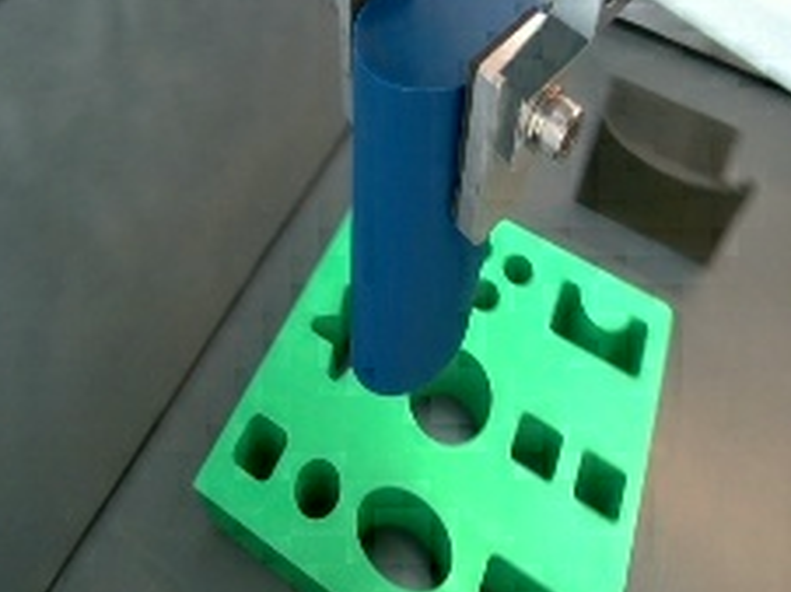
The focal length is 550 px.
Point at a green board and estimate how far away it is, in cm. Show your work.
Pixel: (474, 527)
Edge pixels: (272, 352), (633, 544)
Size in pixels = √((633 − 272)² + (544 − 352)²) = 409 px
Physical size ≈ 22.9 cm
Distance = focal length × physical size ÷ size in pixels = 550 × 22.9 ÷ 409 = 30.8 cm
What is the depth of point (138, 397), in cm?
36.9
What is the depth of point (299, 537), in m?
0.30
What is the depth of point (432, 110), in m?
0.12
